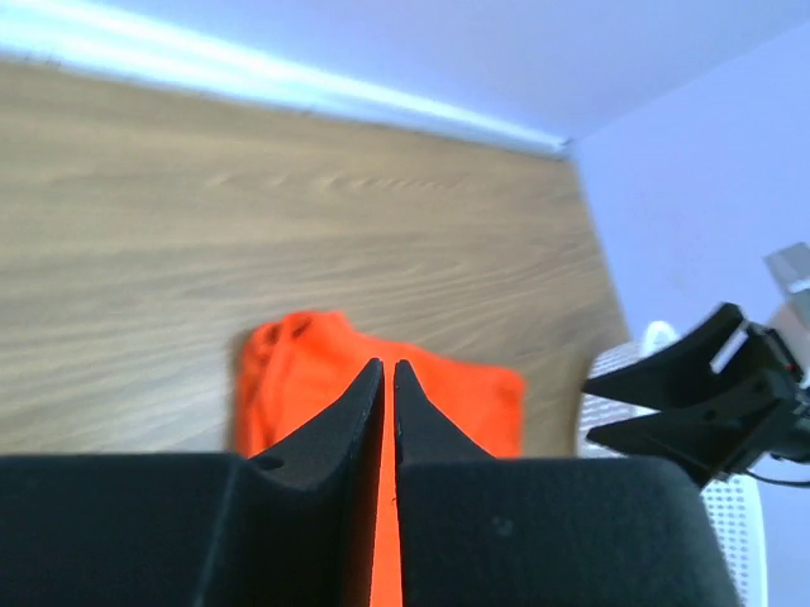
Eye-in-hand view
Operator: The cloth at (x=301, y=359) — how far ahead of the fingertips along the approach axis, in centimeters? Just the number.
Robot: 9.8
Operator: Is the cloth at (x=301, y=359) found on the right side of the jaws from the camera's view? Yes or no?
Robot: No.
